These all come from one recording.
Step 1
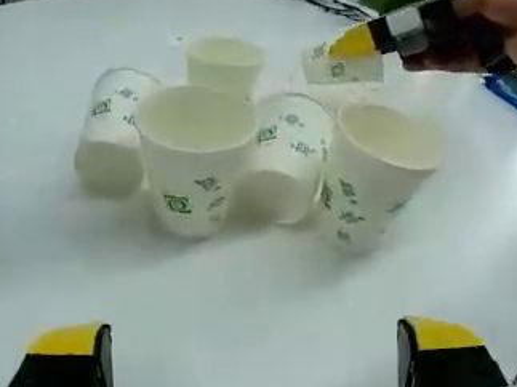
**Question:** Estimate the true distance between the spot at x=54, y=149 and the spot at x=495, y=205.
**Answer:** 18.1 inches.

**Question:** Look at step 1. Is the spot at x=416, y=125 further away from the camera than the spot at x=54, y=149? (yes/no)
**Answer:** No.

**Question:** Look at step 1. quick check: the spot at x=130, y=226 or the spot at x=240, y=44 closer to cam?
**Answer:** The spot at x=130, y=226.

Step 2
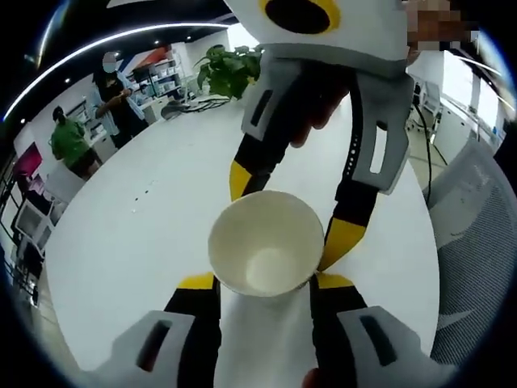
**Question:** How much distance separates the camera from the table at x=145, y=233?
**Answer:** 10.1 inches.

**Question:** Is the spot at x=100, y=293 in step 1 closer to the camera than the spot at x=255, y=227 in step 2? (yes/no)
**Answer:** No.

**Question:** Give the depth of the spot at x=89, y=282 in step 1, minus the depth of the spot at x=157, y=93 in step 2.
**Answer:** -101.4 inches.

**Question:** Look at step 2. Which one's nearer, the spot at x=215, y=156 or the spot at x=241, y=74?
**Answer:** The spot at x=215, y=156.

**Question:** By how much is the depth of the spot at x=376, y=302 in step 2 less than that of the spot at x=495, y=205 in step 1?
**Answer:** 6.8 inches.

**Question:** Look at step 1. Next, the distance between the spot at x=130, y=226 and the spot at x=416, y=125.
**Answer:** 8.4 inches.

